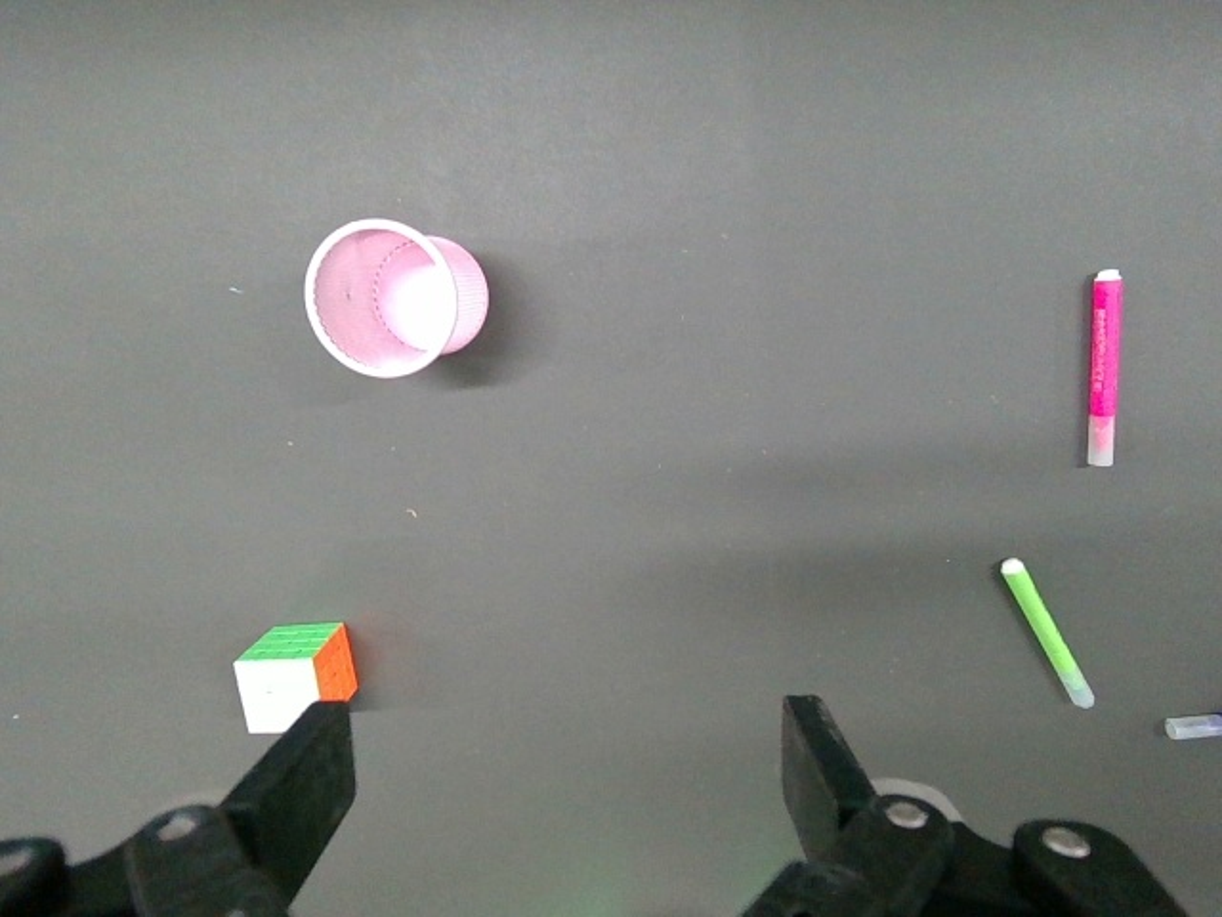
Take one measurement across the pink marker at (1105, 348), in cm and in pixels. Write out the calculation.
Physical span ≈ 13.1 cm
Opposite edges: (1101, 465), (1108, 270)
Apparent span = √((1108 − 1101)² + (465 − 270)²) = 195 px
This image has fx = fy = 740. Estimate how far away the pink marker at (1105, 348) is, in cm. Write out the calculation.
Depth = focal length × physical span ÷ apparent span = 740 × 13.1 ÷ 195 = 49.7 cm
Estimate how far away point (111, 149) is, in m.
0.507
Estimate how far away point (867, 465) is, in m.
0.525
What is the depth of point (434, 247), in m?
0.431
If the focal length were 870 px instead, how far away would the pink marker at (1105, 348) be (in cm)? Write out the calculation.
Depth = focal length × physical span ÷ apparent span = 870 × 13.1 ÷ 195 = 58.4 cm
